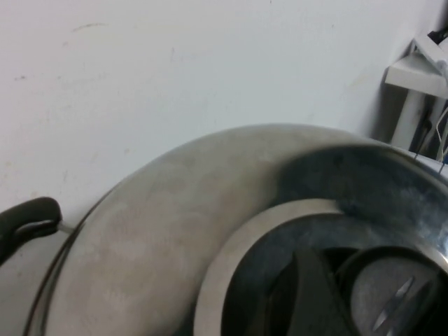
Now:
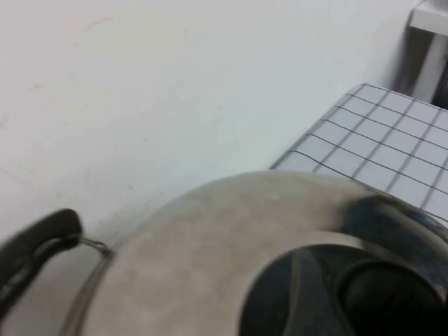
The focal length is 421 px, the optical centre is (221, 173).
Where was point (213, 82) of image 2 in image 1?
[199, 104]
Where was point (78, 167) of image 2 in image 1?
[58, 168]
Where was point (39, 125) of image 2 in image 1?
[23, 118]
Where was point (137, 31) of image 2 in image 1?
[127, 41]
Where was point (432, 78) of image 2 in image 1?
[408, 133]
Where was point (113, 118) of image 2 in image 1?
[98, 123]
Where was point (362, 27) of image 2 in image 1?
[341, 76]
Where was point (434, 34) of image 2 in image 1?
[408, 91]
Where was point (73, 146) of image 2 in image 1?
[56, 145]
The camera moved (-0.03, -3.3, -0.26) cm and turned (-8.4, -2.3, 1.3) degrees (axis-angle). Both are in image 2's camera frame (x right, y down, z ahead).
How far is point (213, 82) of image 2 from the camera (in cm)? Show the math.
In image 1: (199, 104)
Lens distortion: small
With the camera's turn undone = (199, 104) rotated by (8.4, 2.3, -1.3) degrees = (213, 39)
Shift in y = 39 - 82 = -43 px
Pixels from centre = 39 - 173 = -134 px
Depth = (focal length * move down - pixels from centre * move ahead) / shift = (421 * (-3.3) - (-134) * (-0.26)) / (-43) = (-1389.3 - 34.84) / (-43) = -1424.14 / (-43) = 33.1 cm
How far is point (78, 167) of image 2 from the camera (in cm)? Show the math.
In image 1: (58, 168)
Lens distortion: small
With the camera's turn undone = (58, 168) rotated by (8.4, 2.3, -1.3) degrees = (75, 110)
Shift in y = 110 - 167 = -57 px
Pixels from centre = 110 - 173 = -63 px
Depth = (focal length * move down - pixels from centre * move ahead) / shift = (421 * (-3.3) - (-63) * (-0.26)) / (-57) = (-1389.3 - 16.38) / (-57) = -1405.68 / (-57) = 24.7 cm
